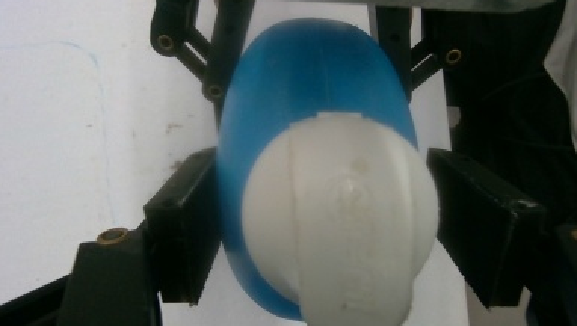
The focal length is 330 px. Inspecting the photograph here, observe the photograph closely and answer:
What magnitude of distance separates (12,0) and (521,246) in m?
0.397

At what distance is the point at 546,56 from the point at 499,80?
0.055m

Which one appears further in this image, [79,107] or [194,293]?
[79,107]

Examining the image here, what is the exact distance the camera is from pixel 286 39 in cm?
9.2

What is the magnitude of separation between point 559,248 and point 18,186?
36.2cm

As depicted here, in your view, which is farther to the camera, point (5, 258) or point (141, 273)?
point (5, 258)

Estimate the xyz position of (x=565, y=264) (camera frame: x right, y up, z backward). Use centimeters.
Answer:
(6.3, -2.3, -7.3)

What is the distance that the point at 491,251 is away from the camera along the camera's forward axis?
9.1cm

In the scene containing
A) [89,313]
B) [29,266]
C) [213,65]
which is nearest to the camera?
[89,313]

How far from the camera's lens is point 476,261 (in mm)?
97

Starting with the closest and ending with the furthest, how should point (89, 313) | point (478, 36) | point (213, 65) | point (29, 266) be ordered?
point (89, 313)
point (213, 65)
point (29, 266)
point (478, 36)

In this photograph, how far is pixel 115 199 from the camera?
0.933 ft

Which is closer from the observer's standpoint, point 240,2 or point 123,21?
point 240,2

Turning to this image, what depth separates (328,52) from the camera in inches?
3.09

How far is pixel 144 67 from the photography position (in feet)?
0.938

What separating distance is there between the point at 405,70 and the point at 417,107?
216 millimetres

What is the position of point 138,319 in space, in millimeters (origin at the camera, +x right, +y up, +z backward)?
(-29, -30, -63)

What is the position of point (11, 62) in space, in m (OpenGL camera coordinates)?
(-0.240, 0.087, -0.286)

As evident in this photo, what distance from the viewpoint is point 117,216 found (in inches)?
11.18

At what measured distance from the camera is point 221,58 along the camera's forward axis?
0.090 metres

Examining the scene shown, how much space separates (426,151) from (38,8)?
363mm

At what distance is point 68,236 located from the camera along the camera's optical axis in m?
0.284

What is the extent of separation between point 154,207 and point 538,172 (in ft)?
1.413
